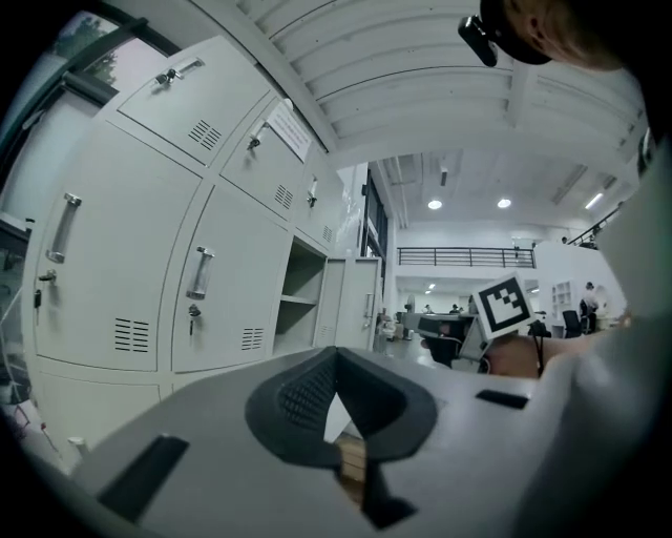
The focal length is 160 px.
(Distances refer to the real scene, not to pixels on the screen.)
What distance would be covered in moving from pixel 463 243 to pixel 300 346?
745.1 centimetres

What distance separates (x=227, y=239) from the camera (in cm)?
33.7

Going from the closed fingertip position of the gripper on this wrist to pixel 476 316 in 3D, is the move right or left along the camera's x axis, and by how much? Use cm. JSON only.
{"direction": "right", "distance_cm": 16.2}

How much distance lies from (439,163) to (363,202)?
11.523 ft

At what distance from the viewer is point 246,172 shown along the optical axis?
1.193 feet

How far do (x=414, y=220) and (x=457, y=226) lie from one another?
191.8 centimetres

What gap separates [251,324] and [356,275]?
0.442 meters

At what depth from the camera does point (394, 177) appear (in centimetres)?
441.7

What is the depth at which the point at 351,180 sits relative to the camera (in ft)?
7.046

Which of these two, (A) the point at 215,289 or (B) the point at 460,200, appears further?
(B) the point at 460,200

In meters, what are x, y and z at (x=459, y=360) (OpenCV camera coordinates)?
(0.172, 0.129, 0.166)

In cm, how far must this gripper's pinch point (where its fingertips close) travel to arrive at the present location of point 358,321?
54.4

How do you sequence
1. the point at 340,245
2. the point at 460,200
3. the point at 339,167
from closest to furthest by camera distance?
the point at 340,245, the point at 339,167, the point at 460,200

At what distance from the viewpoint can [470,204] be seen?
4.819m

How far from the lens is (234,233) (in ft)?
1.159

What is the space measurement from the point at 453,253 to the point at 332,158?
251.87 inches

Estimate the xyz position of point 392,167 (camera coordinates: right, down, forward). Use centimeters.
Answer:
(170.3, -293.9, 408.1)

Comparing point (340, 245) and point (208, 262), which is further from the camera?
point (340, 245)

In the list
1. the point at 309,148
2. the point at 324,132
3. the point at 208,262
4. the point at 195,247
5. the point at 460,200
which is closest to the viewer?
the point at 195,247

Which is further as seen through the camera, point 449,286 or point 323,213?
point 449,286

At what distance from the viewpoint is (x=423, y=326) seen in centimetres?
21.0

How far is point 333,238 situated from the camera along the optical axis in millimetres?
792

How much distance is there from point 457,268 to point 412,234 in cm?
238.5

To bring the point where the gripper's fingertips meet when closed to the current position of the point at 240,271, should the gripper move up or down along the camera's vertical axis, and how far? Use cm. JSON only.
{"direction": "up", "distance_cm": 4.2}

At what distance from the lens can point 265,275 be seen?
17.33 inches

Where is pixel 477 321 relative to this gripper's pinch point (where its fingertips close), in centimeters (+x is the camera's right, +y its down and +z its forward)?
(16.3, 1.1, 3.7)

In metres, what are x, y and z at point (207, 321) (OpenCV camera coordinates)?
(-0.285, 0.121, 0.292)
